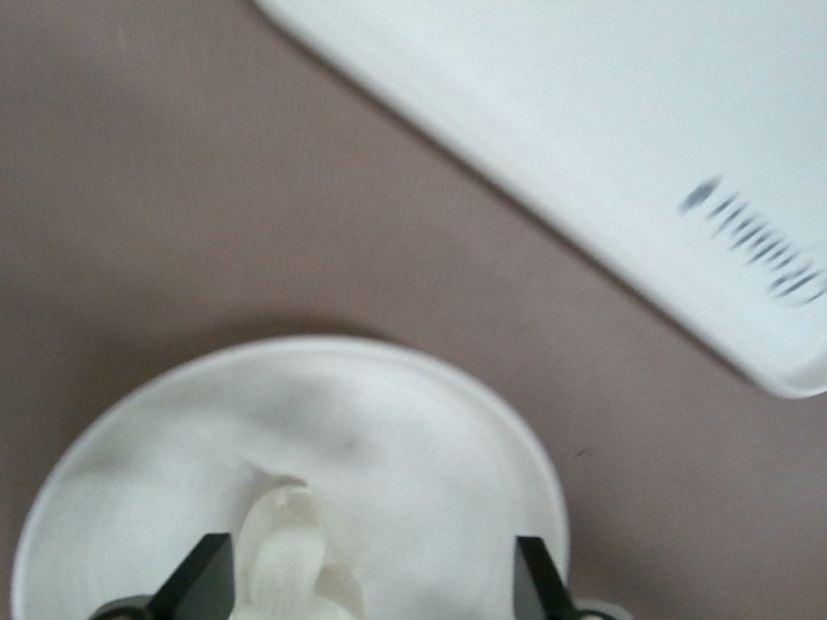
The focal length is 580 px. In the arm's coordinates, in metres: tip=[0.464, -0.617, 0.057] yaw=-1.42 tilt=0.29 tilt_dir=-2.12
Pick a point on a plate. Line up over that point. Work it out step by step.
Plate: pixel (422, 466)
Where the gripper would land: (349, 494)
Offset right in the picture ≈ 0.028 m
Offset up in the picture ≈ 0.008 m
Picture right, in the arm's axes = (cos(yaw), sin(yaw)) = (cos(-1.42), sin(-1.42)) = (0.150, -0.989)
Picture up, in the arm's axes = (-sin(yaw), cos(yaw)) = (0.989, 0.150)
Move = offset right × picture right + offset up × picture up = 0.028 × (0.150, -0.989) + 0.008 × (0.989, 0.150) = (0.012, -0.026) m
New position = tip + move = (0.464, -0.617) + (0.012, -0.026) = (0.476, -0.643) m
Length of the move = √(0.012² + (-0.026)²) = 0.029 m
Lined up to begin with (within 0.02 m)? 0.029 ≥ 0.02, so no
